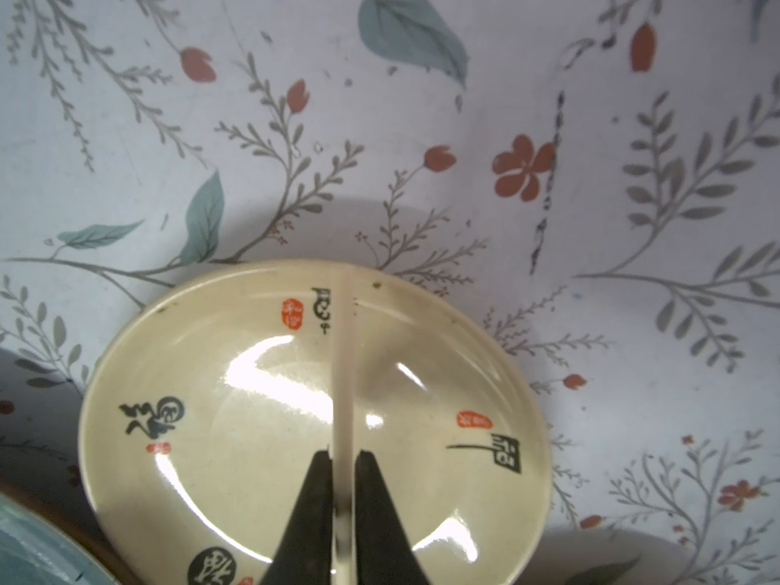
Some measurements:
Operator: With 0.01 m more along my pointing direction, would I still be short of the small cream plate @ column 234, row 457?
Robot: Yep
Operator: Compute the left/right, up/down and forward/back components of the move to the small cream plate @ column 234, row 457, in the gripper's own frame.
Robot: Left by 0.042 m, then down by 0.020 m, then forward by 0.020 m
